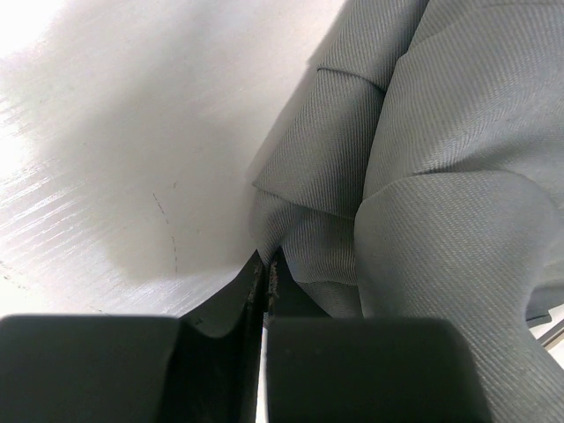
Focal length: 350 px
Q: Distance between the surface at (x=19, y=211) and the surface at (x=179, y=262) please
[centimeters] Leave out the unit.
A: 5.4
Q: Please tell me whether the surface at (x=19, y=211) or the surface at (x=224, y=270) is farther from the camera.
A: surface at (x=224, y=270)
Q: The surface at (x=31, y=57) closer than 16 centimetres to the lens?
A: yes
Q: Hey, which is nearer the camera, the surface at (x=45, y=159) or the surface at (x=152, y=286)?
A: surface at (x=45, y=159)
